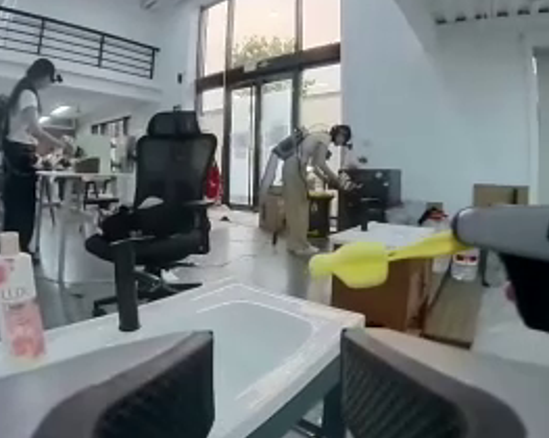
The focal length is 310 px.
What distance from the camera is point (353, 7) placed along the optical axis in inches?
139.41

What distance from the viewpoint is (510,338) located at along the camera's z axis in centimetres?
174.7

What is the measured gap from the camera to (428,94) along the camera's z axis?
323.8cm

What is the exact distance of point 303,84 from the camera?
4479 millimetres

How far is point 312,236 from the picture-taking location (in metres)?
3.77

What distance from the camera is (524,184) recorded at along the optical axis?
9.154 ft

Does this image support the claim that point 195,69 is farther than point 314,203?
Yes

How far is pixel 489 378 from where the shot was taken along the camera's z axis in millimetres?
69

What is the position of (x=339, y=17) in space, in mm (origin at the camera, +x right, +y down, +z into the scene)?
(949, -2900, 3909)

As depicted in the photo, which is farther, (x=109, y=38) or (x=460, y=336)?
(x=109, y=38)

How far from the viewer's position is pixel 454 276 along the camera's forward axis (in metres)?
2.83

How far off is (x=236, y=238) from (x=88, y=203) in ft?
7.77

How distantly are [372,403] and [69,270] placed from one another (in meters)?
2.70

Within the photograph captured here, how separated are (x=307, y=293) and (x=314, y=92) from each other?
322.1cm

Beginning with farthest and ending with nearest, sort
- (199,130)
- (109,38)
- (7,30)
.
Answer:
(109,38), (7,30), (199,130)

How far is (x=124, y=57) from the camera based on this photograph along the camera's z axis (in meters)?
5.55

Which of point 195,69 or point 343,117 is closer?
point 343,117

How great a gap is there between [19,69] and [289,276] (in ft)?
18.37

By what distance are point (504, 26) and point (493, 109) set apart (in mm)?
984

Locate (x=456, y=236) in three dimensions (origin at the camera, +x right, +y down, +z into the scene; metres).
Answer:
(0.116, 0.014, 0.186)

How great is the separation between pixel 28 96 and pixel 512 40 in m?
4.65

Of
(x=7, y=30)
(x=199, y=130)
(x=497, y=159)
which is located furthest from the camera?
(x=7, y=30)

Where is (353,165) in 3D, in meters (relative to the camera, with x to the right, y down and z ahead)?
(0.910, -0.598, 3.482)
